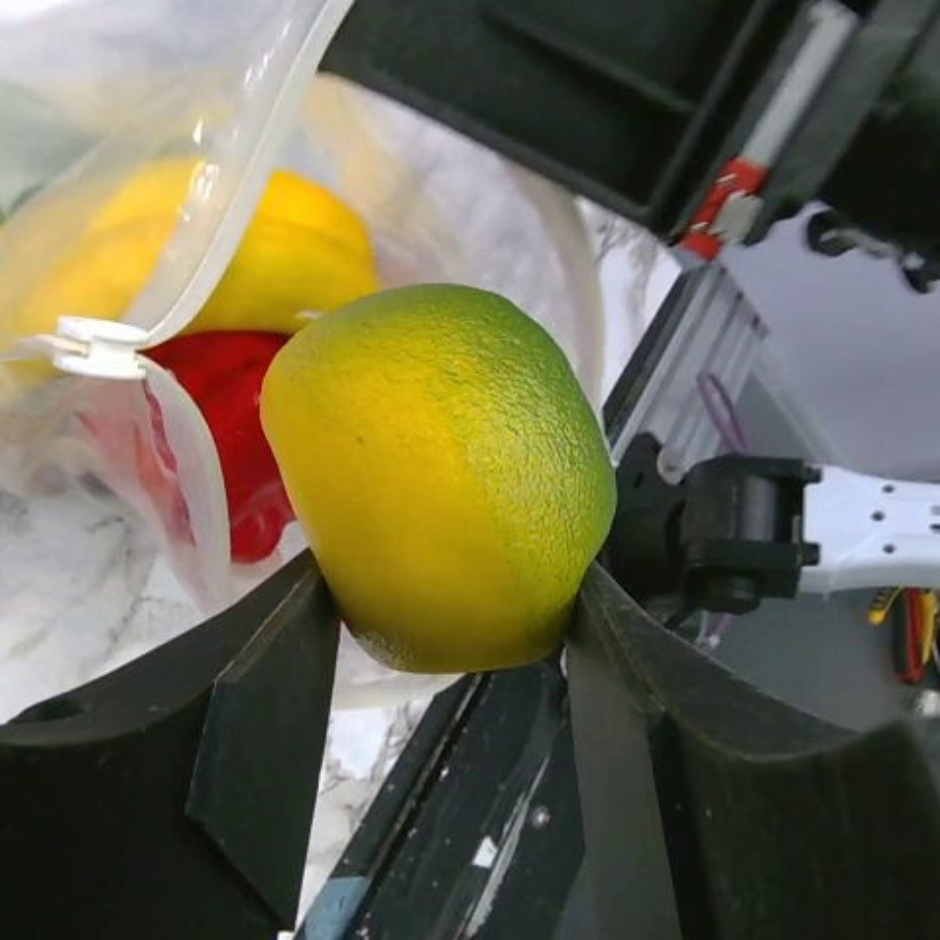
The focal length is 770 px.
- If I'm looking through this camera, how far away is the large yellow fruit at (303,260)? Round it.
- I'd estimate 9 inches.
- How far laterally do the gripper fingers have to travel to be aligned with the large yellow fruit at (303,260)? Round it.
- That's 2 inches to the left.
- the depth at the yellow-green fruit at (429,423)? Round it.
- Looks like 4 inches.
